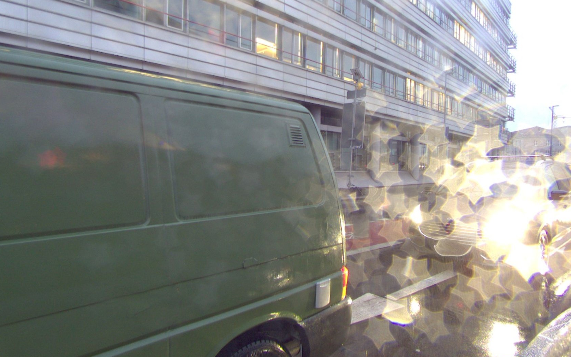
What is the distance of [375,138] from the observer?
70.0 ft

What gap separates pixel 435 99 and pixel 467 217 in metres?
25.5

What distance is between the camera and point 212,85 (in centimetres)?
160

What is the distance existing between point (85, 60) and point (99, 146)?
0.37 metres

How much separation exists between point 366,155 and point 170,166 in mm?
21315

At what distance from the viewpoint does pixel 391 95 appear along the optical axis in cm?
2120

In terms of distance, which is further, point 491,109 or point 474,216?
point 491,109

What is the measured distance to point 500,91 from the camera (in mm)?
40937

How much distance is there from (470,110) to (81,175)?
37.1m

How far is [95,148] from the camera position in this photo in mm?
1261

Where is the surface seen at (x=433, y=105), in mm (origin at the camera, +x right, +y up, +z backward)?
(11484, 5469, -26398)

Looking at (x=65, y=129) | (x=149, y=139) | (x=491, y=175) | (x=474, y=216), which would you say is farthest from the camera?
(x=491, y=175)

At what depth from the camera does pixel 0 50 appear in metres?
1.09

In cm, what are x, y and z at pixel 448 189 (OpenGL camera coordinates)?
(312, -19, -657)

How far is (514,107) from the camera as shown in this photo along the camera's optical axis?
46581 millimetres

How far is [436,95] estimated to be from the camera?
27687 mm

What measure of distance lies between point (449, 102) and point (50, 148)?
31462mm

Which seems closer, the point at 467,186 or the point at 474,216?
the point at 474,216

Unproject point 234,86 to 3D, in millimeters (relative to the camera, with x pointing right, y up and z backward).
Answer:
(-272, 475, -1791)

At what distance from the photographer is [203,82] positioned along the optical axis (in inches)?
65.3

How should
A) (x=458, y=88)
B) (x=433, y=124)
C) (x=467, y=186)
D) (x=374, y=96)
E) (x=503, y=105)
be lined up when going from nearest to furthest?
(x=467, y=186), (x=374, y=96), (x=433, y=124), (x=458, y=88), (x=503, y=105)

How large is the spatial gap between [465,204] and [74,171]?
5361mm
